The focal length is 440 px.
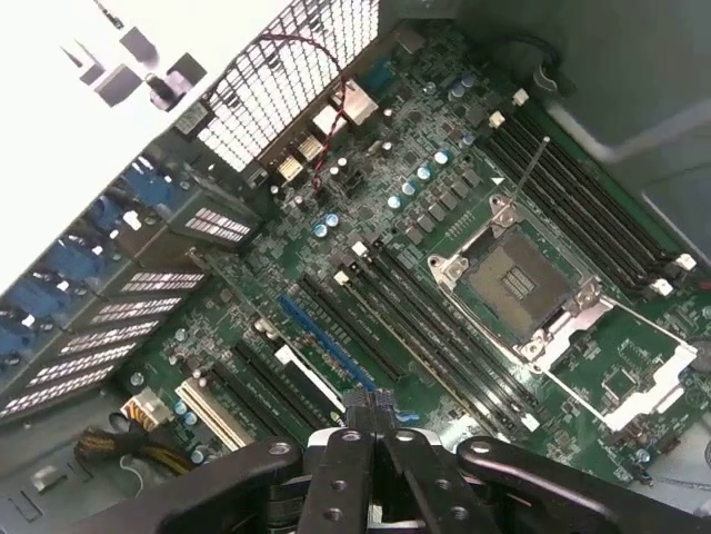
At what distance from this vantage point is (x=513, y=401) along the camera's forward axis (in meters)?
0.272

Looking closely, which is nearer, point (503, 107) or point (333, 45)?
point (333, 45)

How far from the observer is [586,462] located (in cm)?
27.3

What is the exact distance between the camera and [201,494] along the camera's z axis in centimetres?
8.2

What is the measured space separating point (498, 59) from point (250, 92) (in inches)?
6.75

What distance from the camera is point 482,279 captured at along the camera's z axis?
0.276 m

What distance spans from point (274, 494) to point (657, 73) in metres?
0.231

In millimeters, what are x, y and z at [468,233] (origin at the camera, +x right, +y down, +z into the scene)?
(73, -25, 279)

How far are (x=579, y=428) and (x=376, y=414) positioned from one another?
0.646ft

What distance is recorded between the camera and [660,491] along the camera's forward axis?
0.903 ft

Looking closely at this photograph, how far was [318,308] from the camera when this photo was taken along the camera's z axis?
0.280 meters

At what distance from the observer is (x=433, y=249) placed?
280 mm

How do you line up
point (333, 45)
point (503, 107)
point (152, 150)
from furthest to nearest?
point (503, 107) → point (333, 45) → point (152, 150)

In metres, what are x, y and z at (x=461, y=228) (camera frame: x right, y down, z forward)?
(0.068, -0.028, 0.279)

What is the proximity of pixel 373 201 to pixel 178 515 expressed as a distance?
0.228 meters

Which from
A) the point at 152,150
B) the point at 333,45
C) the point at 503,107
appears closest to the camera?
the point at 152,150

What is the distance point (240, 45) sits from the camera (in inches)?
5.37

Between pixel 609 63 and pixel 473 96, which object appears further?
pixel 473 96

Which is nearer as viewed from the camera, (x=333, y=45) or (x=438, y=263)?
(x=333, y=45)

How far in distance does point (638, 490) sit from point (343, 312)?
0.218m

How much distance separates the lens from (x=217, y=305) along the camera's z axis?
0.931 ft

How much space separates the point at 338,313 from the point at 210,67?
0.165 meters

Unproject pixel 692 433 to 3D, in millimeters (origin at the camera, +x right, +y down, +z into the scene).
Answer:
(214, 102, 274)
